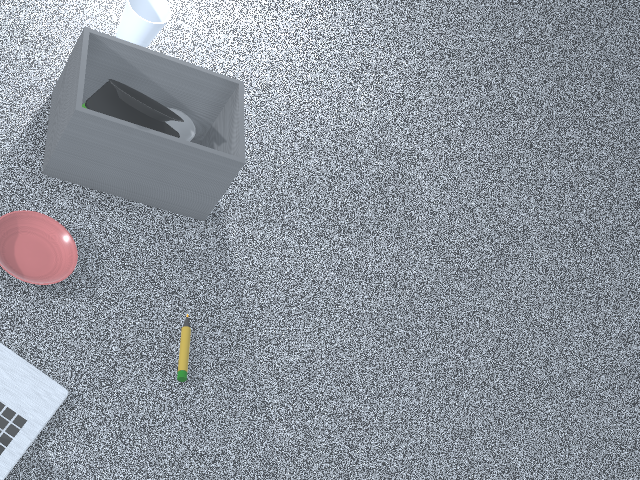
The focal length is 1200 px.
true distance the cup @ <143, 21> to the bowl @ <36, 248> = 1.8 feet
depth reading for the marker @ <184, 351> = 6.4 feet
the cup @ <143, 21> camera distance = 7.4 feet
the plate @ <145, 99> depth value = 7.0 feet
the bowl @ <36, 248> depth from viewpoint = 6.3 feet
point <77, 142> or point <477, 228> farther away = point <477, 228>
depth to point <313, 12> = 8.9 feet
point <224, 89> or point <86, 420> in front = point <86, 420>
